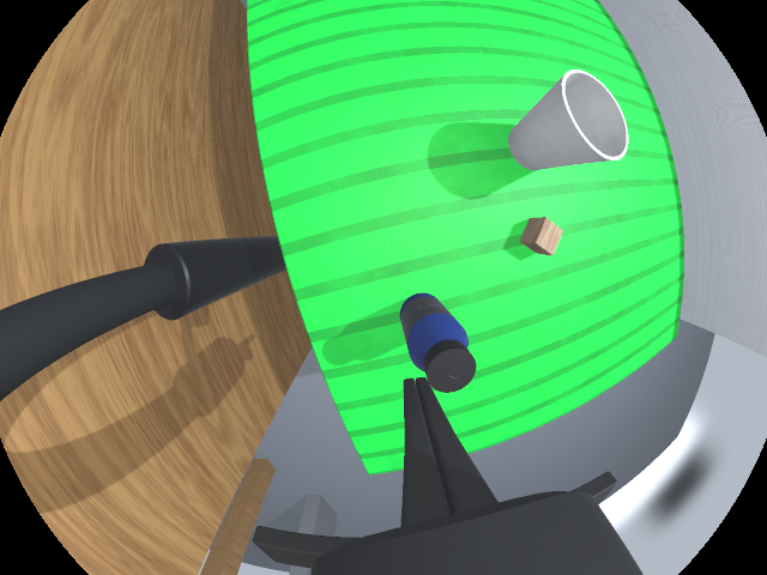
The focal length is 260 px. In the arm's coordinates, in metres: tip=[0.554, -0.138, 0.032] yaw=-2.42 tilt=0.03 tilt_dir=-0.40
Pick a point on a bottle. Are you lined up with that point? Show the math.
Bottle: at (436, 343)
Spot straight below the gripper: (397, 311)
Gap right in the image ≈ 0.016 m
Gap up in the image ≈ 0.010 m (measured in the arm's xy plane; from this camera angle, the point appears below the landing spot)
Image right, in the arm's axes = (cos(yaw), sin(yaw)) = (cos(-2.42), sin(-2.42)) = (-0.751, -0.661)
Image up, in the arm's axes = (-sin(yaw), cos(yaw)) = (0.661, -0.751)
Move = gap right · image right + gap up · image up = 0.016 · (-0.751, -0.661) + 0.010 · (0.661, -0.751) = (-0.005, -0.018) m
Target = tip + move = (0.554, -0.138) + (-0.005, -0.018) = (0.549, -0.156) m
Length of the move = √((-0.005)² + (-0.018)²) = 0.019 m
Lined up (within 0.02 m)? 0.019 < 0.02, so yes
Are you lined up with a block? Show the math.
Block: at (542, 236)
Spot straight below the gripper: (397, 311)
Gap right in the image ≈ 0.136 m
Gap up in the image ≈ 0.073 m
Image right, in the arm's axes = (cos(yaw), sin(yaw)) = (cos(-2.42), sin(-2.42)) = (-0.751, -0.661)
Image up, in the arm's axes = (-sin(yaw), cos(yaw)) = (0.661, -0.751)
Move = gap right · image right + gap up · image up = 0.136 · (-0.751, -0.661) + 0.073 · (0.661, -0.751) = (-0.054, -0.145) m
Target = tip + move = (0.554, -0.138) + (-0.054, -0.145) = (0.500, -0.283) m
Length of the move = √((-0.054)² + (-0.145)²) = 0.155 m
Lined up (within 0.02 m)? 0.155 ≥ 0.02, so no
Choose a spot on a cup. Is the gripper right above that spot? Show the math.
Cup: at (560, 132)
Spot straight below the gripper: (397, 311)
Gap right in the image ≈ 0.118 m
Gap up in the image ≈ 0.152 m
Image right, in the arm's axes = (cos(yaw), sin(yaw)) = (cos(-2.42), sin(-2.42)) = (-0.751, -0.661)
Image up, in the arm's axes = (-sin(yaw), cos(yaw)) = (0.661, -0.751)
Move = gap right · image right + gap up · image up = 0.118 · (-0.751, -0.661) + 0.152 · (0.661, -0.751) = (0.012, -0.192) m
Target = tip + move = (0.554, -0.138) + (0.012, -0.192) = (0.566, -0.330) m
Length of the move = √(0.012² + (-0.192)²) = 0.192 m
Lined up (within 0.02 m)? 0.192 ≥ 0.02, so no
